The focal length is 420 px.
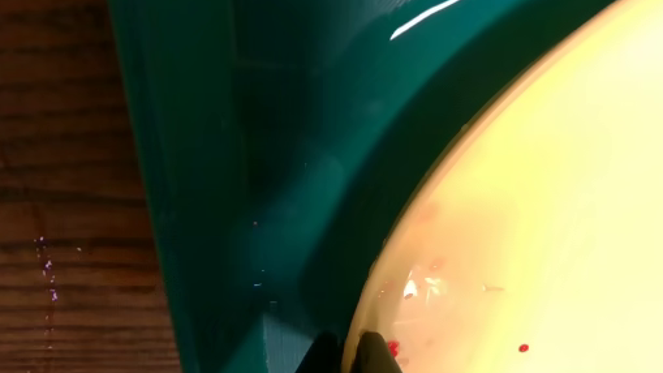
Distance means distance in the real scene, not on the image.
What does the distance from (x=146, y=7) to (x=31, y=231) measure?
52 mm

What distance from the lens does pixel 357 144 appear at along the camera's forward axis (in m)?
0.081

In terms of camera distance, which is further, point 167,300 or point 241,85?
point 167,300

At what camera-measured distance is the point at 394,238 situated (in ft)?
0.288

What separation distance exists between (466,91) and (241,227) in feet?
0.168

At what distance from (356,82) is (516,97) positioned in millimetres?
30

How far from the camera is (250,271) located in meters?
0.090

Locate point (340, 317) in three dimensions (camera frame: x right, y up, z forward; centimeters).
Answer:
(0.2, -3.0, 9.6)

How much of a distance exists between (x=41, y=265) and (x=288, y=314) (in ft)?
0.176

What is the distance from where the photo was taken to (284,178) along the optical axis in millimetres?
83

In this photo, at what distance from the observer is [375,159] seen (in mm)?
83

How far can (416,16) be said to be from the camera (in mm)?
73

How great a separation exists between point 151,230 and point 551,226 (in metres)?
0.085

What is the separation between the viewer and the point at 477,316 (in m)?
0.097

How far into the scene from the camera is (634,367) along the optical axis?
0.108 meters

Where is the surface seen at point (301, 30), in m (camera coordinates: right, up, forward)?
(-0.005, 0.026, 0.073)

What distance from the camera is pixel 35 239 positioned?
3.49 inches

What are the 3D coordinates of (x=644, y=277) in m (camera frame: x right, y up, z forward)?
(0.075, -0.022, 0.097)

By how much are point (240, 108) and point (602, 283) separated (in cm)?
9.1

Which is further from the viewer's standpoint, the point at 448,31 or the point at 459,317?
the point at 459,317

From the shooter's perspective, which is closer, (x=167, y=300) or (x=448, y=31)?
(x=448, y=31)
